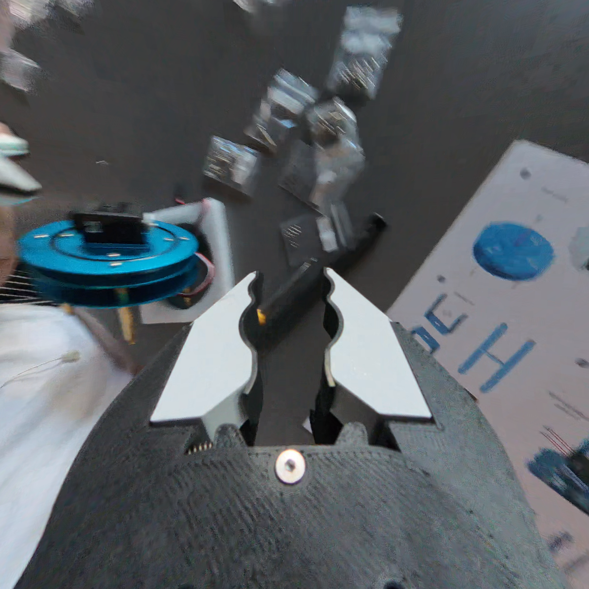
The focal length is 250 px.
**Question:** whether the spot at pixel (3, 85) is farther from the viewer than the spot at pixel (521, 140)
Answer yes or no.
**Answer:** yes

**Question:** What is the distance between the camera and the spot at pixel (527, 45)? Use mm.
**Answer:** 170

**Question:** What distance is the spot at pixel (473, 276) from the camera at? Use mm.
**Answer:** 186

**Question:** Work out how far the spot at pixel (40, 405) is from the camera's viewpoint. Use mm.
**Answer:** 259

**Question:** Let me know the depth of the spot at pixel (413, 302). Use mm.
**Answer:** 201

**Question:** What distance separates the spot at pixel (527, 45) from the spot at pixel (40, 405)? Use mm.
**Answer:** 522

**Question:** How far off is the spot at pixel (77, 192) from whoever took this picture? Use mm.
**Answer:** 317

